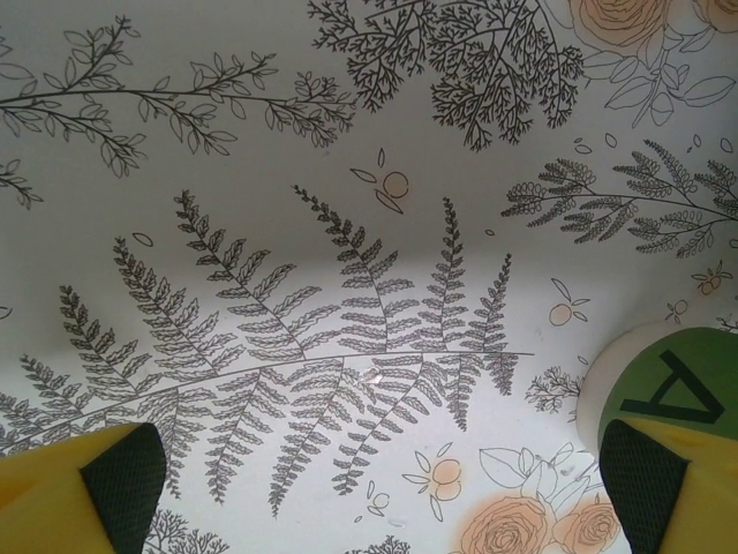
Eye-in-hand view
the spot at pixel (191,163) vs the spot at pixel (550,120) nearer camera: the spot at pixel (191,163)
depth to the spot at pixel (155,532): 13 cm
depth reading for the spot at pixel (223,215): 12 cm
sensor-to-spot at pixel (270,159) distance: 12 cm
